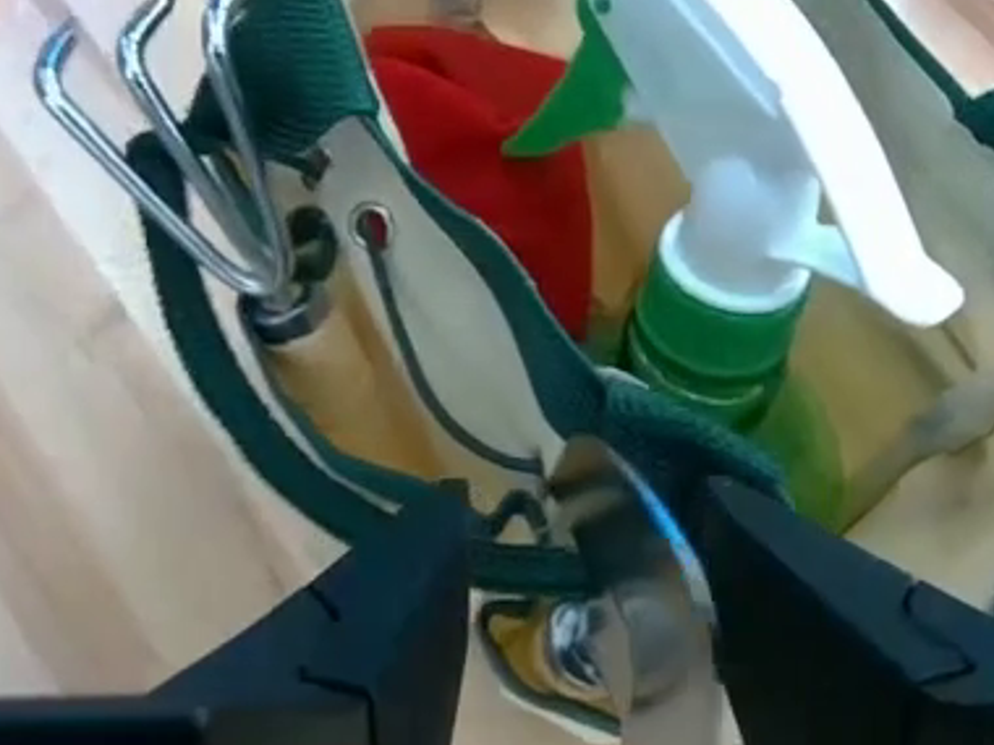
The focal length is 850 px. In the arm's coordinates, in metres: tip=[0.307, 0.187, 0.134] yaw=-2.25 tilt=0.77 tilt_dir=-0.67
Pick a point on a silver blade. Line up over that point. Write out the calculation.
Silver blade: pixel (634, 670)
Spot straight below the gripper: (600, 518)
Offset right in the picture ≈ 0.004 m
Offset up in the picture ≈ -0.018 m
Picture right, in the arm's axes = (cos(yaw), sin(yaw)) = (cos(-2.25), sin(-2.25)) = (-0.628, -0.778)
Picture up, in the arm's axes = (-sin(yaw), cos(yaw)) = (0.778, -0.628)
Move = offset right × picture right + offset up × picture up = 0.004 × (-0.628, -0.778) + (-0.018) × (0.778, -0.628) = (-0.017, 0.008) m
Goal = tip + move = (0.307, 0.187) + (-0.017, 0.008) = (0.290, 0.195) m
Length of the move = √((-0.017)² + 0.008²) = 0.019 m
Lined up before the move (within 0.02 m)? 0.019 < 0.02, so yes
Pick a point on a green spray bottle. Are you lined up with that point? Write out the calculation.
Green spray bottle: pixel (736, 304)
Spot straight below the gripper: (600, 518)
Offset right in the picture ≈ 0.027 m
Offset up in the picture ≈ 0.044 m
Picture right, in the arm's axes = (cos(yaw), sin(yaw)) = (cos(-2.25), sin(-2.25)) = (-0.628, -0.778)
Picture up, in the arm's axes = (-sin(yaw), cos(yaw)) = (0.778, -0.628)
Move = offset right × picture right + offset up × picture up = 0.027 × (-0.628, -0.778) + 0.044 × (0.778, -0.628) = (0.017, -0.049) m
Goal = tip + move = (0.307, 0.187) + (0.017, -0.049) = (0.324, 0.138) m
Length of the move = √(0.017² + (-0.049)²) = 0.052 m
Lined up (within 0.02 m)? 0.052 ≥ 0.02, so no
